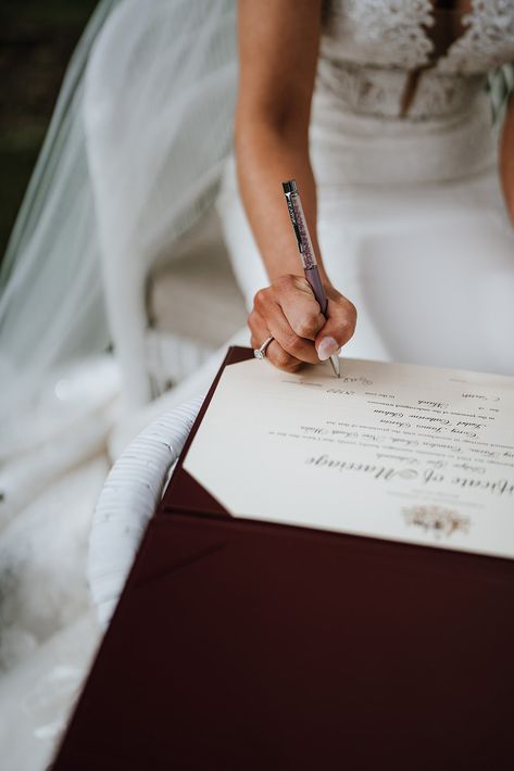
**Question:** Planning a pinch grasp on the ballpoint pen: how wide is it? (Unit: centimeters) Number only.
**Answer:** 0.8

